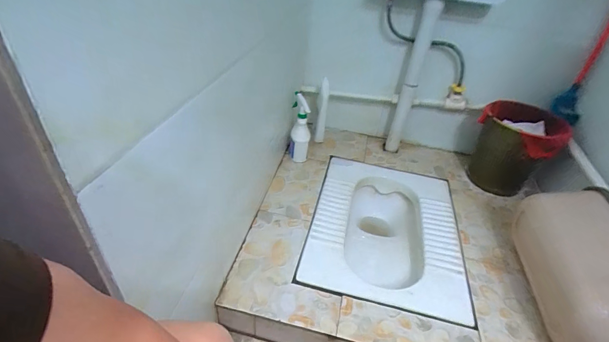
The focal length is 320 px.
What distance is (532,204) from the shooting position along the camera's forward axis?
0.83 meters

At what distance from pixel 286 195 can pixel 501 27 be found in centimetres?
85.4

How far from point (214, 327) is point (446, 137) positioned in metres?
1.14

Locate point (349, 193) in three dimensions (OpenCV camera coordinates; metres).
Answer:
(0.145, 0.074, 1.032)

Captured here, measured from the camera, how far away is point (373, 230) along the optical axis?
1.18 meters

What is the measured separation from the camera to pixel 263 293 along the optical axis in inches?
28.25

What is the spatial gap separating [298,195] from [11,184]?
2.500ft

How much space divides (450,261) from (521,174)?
419 mm

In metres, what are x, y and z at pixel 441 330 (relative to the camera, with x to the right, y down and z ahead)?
(0.294, 0.342, 0.685)

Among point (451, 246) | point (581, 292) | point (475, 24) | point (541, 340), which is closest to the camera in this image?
point (581, 292)

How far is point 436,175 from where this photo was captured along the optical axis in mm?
1141

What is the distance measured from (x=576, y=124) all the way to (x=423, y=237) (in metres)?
0.62

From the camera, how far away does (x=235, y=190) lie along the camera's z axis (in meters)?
0.76

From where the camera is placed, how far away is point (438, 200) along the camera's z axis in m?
1.04

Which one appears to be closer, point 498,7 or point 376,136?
point 498,7

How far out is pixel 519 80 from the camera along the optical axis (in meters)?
1.06

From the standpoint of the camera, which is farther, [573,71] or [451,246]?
[573,71]

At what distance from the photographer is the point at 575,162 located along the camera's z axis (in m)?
0.92

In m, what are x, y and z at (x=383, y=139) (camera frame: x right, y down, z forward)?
(0.312, -0.126, 1.269)

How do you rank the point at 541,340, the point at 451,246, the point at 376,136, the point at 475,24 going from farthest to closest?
the point at 376,136
the point at 475,24
the point at 451,246
the point at 541,340

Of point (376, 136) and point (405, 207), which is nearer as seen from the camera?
point (405, 207)

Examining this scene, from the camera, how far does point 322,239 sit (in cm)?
86.6

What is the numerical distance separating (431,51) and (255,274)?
2.858 ft
